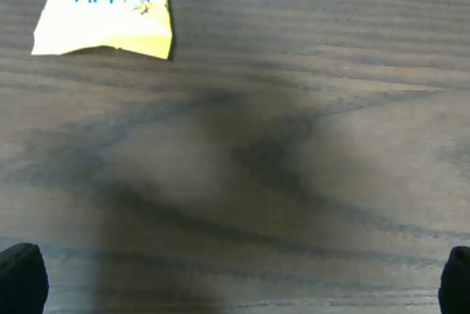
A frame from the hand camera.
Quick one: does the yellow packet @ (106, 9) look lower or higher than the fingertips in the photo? higher
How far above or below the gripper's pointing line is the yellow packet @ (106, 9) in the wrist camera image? 2.7 centimeters up
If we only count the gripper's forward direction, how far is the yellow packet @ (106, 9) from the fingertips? about 13.7 centimeters
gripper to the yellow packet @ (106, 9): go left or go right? left
